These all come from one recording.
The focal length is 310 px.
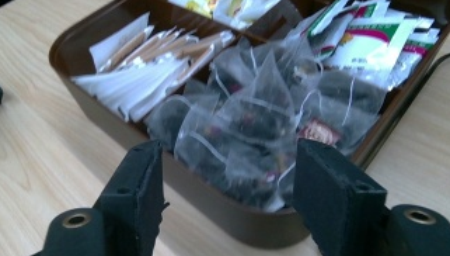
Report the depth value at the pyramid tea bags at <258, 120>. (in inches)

Somewhere near 7.7 inches.

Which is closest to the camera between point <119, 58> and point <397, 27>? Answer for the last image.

Going with point <397, 27>.

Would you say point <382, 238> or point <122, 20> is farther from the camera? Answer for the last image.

That would be point <122, 20>.

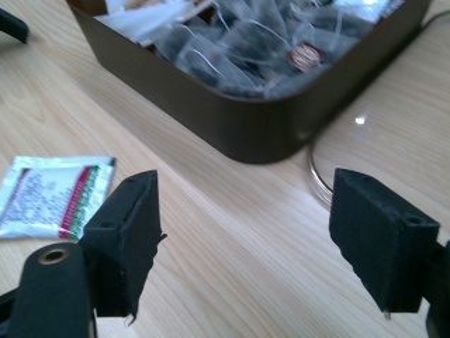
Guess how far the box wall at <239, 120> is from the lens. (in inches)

Its depth is about 7.2 inches.

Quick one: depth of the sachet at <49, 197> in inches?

The sachet at <49, 197> sits about 8.5 inches away.

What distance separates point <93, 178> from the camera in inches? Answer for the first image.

Looks like 9.6 inches.

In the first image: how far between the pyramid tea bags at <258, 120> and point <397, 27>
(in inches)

Looks like 5.3 inches.

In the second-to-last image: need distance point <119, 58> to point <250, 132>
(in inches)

approx 6.1 inches

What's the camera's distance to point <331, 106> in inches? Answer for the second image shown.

Around 8.5 inches.

